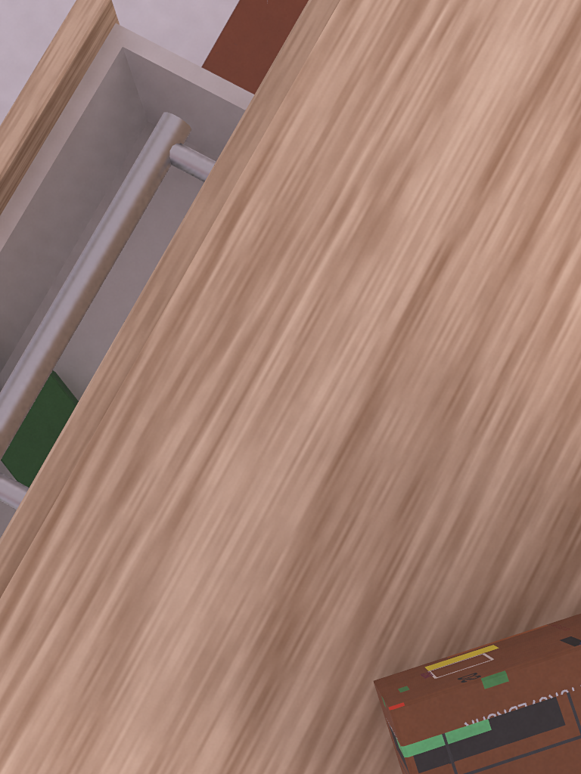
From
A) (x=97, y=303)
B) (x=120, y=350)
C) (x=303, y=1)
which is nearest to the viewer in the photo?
(x=120, y=350)

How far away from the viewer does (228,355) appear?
0.872 ft

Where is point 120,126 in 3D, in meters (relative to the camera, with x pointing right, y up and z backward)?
(-0.081, 0.125, -0.496)

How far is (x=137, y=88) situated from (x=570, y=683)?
1.197 ft

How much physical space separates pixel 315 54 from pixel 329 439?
0.103m

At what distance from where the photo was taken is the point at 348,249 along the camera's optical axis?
27.0 centimetres

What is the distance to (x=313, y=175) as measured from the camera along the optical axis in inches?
10.72

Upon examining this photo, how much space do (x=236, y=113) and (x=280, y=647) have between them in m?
0.271

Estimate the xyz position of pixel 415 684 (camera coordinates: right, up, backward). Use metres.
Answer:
(0.028, -0.067, -0.232)

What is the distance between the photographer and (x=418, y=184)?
0.893ft

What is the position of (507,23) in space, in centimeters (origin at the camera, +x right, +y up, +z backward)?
(5.8, 9.8, -27.8)

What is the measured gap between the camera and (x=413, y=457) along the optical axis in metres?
0.262

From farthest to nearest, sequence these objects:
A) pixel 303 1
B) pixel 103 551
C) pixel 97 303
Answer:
pixel 303 1 → pixel 97 303 → pixel 103 551

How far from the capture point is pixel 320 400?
264 millimetres

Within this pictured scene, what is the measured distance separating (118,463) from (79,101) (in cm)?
23.5

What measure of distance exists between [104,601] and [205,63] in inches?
30.41

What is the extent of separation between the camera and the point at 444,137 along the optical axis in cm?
27.4

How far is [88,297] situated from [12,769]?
0.487ft

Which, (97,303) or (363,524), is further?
(97,303)

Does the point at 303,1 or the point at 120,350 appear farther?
the point at 303,1

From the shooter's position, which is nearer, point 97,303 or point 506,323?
point 506,323

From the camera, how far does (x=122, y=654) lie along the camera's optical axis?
255 mm

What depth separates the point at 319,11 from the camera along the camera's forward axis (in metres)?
0.298
